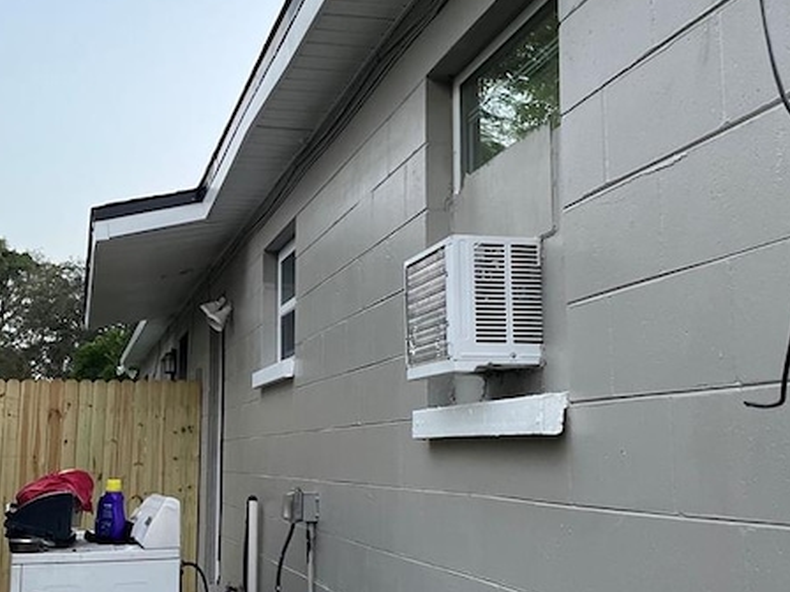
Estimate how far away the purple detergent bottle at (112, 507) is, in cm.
463.7
